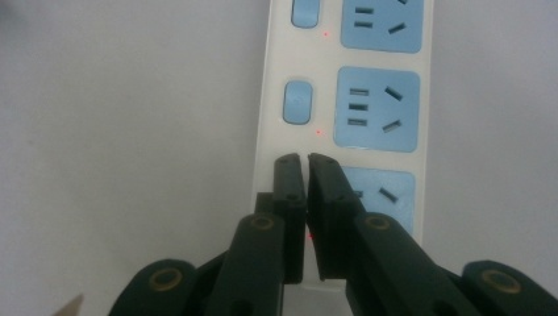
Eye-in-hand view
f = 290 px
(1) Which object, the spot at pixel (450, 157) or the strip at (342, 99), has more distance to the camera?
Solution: The spot at pixel (450, 157) is more distant.
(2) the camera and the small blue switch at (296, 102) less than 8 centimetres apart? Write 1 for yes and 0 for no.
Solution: 0
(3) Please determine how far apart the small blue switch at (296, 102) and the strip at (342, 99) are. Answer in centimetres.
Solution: Estimated: 1.9 centimetres.
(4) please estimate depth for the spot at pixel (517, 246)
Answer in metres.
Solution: It's roughly 0.142 metres from the lens.
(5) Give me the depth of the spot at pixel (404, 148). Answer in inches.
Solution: Its depth is about 4.6 inches.
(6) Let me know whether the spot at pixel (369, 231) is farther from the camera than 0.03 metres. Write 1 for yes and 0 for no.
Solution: 1
